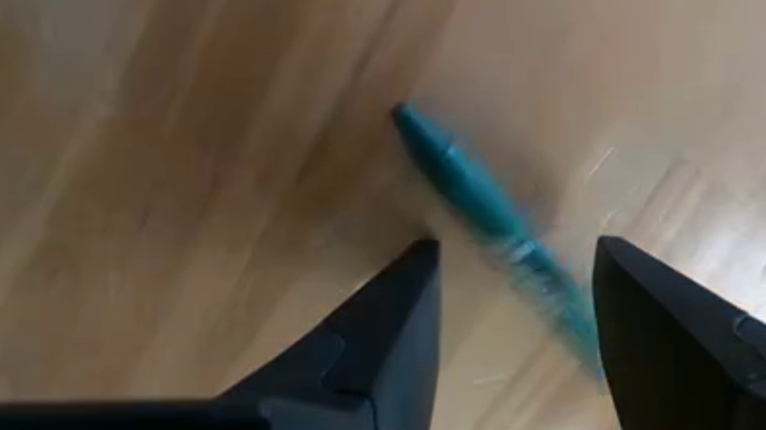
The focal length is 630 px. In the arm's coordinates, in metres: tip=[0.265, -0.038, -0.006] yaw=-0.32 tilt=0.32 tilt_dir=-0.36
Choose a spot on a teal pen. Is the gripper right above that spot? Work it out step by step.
Teal pen: pixel (472, 194)
Going straight down, the gripper lands at: (499, 250)
Gap right in the image ~ -0.006 m
Gap up in the image ~ 0.013 m
Image right, in the arm's axes = (cos(yaw), sin(yaw)) = (cos(-0.32), sin(-0.32)) = (0.949, -0.315)
Image up, in the arm's axes = (-sin(yaw), cos(yaw)) = (0.315, 0.949)
Move = gap right * image right + gap up * image up = -0.006 * (0.949, -0.315) + 0.013 * (0.315, 0.949) = (-0.002, 0.014) m
Goal = tip + move = (0.265, -0.038) + (-0.002, 0.014) = (0.263, -0.024) m
Length of the move = sqrt((-0.002)**2 + 0.014**2) = 0.014 m
Lined up (within 0.02 m)? 0.014 < 0.02, so yes
